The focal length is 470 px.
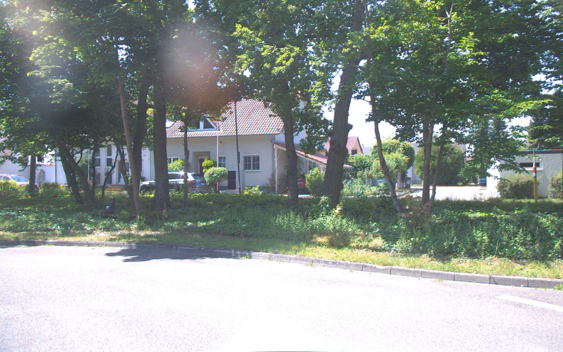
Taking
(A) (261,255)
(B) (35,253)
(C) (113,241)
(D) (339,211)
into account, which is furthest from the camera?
(D) (339,211)

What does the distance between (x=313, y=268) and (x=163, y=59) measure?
715 centimetres

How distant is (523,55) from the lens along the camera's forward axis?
1569cm

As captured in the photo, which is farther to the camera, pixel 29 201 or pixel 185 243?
pixel 29 201

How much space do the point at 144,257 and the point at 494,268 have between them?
6.55 m

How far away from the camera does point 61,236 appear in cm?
1264

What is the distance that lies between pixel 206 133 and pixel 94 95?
1998 centimetres

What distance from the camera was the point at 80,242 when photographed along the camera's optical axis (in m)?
11.6

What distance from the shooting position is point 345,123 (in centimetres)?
1548

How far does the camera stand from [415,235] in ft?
29.9

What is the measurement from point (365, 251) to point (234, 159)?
27.6m

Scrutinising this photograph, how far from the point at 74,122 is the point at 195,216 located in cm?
658

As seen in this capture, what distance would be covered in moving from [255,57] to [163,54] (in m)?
2.90

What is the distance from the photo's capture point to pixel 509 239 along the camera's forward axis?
826 centimetres

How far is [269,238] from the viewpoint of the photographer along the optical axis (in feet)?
36.0

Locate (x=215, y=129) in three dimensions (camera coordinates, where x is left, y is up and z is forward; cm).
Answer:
(548, 323, 3675)

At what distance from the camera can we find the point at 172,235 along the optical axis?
1228 centimetres

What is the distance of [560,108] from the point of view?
11.2 m

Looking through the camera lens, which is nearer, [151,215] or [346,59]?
[346,59]

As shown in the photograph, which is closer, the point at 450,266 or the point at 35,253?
the point at 450,266

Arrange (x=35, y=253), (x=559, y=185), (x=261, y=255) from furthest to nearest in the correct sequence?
(x=559, y=185), (x=35, y=253), (x=261, y=255)

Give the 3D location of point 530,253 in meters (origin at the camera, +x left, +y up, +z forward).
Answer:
(-4.10, -1.29, 7.94)

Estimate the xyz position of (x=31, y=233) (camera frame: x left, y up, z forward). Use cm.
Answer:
(702, -159, 1304)
